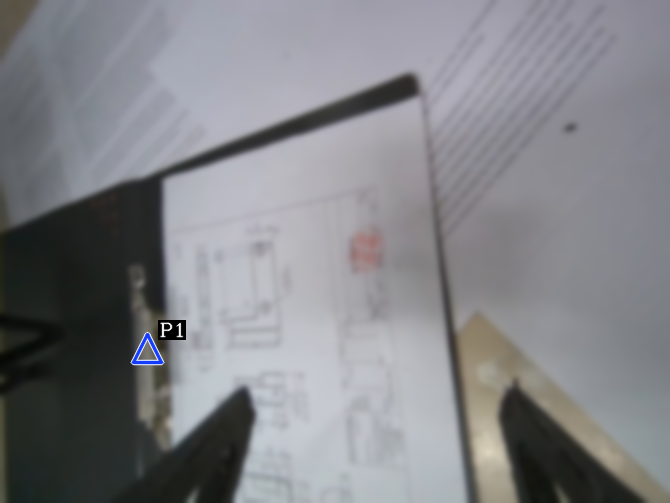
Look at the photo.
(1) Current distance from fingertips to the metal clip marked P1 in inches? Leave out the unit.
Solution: 9
